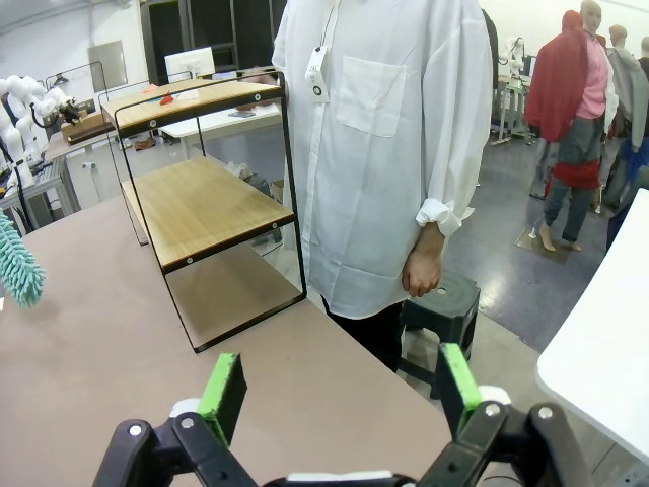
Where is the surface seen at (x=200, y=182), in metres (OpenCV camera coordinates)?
(-0.236, -0.136, 0.657)

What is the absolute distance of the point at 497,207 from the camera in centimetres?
267.1

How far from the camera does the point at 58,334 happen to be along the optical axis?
1.801 feet

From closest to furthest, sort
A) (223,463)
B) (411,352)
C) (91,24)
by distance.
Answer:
1. (223,463)
2. (411,352)
3. (91,24)

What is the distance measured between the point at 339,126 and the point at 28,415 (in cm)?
73.1

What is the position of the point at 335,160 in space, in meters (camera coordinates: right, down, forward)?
(0.019, -0.174, 0.668)

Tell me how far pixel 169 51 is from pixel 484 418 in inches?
263.99

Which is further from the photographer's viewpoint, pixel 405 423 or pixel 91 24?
pixel 91 24

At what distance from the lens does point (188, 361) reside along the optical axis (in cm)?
50.6

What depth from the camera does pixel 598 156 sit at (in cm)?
174.4

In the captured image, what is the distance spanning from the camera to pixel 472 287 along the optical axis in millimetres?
1296

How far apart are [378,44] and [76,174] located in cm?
359.6

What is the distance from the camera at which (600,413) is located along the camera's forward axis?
366 millimetres

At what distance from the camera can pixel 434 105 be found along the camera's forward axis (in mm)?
533

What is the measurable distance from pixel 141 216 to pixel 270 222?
232mm

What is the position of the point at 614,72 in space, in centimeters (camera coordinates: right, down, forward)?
(184.7, -115.9, 158.4)

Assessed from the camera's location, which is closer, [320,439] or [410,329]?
[320,439]

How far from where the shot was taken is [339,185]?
2.233ft

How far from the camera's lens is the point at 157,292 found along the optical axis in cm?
64.6

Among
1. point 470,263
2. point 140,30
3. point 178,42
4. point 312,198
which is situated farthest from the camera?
point 178,42

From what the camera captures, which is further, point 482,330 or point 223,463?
point 482,330

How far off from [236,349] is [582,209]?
2.36 metres

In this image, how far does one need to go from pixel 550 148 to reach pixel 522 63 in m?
2.45
